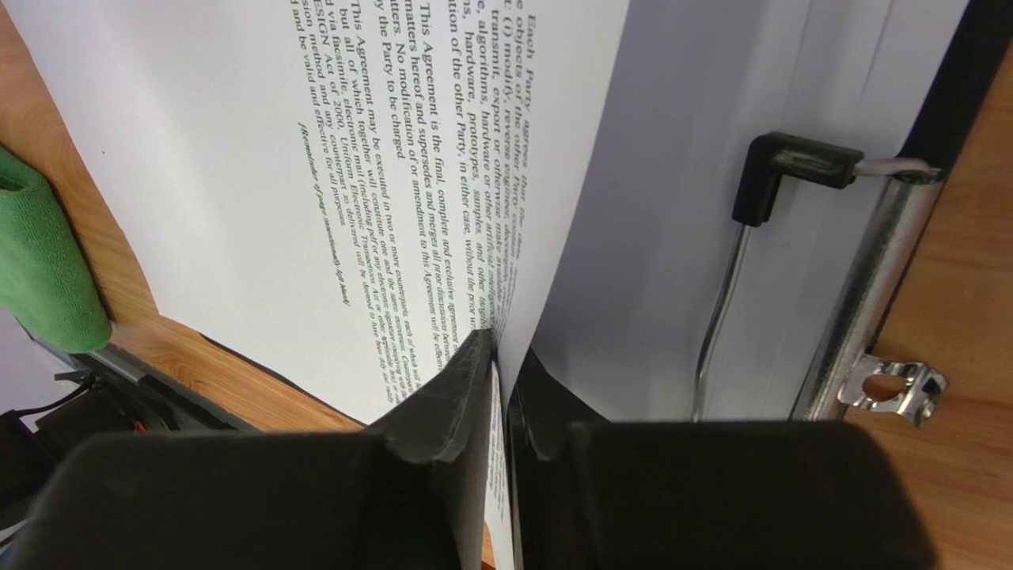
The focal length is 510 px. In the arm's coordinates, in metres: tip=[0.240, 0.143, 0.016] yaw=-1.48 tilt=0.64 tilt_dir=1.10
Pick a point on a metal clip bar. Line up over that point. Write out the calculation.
Metal clip bar: at (874, 261)
Where the gripper would land: (503, 336)
Error right in the image ≈ 0.079 m
Error up in the image ≈ 0.048 m
Image right, in the arm's axes = (cos(yaw), sin(yaw)) = (cos(-1.48), sin(-1.48)) = (0.091, -0.996)
Image up, in the arm's axes = (-sin(yaw), cos(yaw)) = (0.996, 0.091)
Move = error right × image right + error up × image up = 0.079 × (0.091, -0.996) + 0.048 × (0.996, 0.091) = (0.055, -0.074) m
Goal = tip + move = (0.240, 0.143) + (0.055, -0.074) = (0.295, 0.069) m
Distance to move = √(0.055² + (-0.074)²) = 0.092 m
Lined up before moving (within 0.02 m)? 0.092 ≥ 0.02, so no
